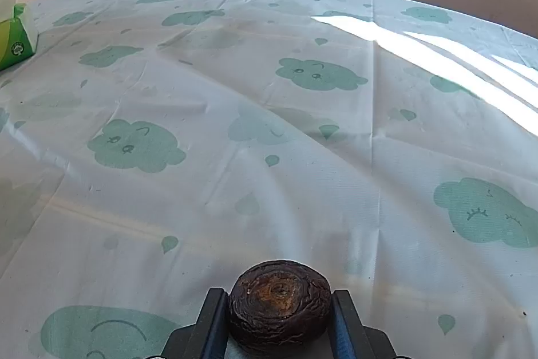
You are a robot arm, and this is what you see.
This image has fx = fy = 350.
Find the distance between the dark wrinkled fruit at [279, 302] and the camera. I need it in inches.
4.3in

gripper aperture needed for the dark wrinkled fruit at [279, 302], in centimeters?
3.2cm

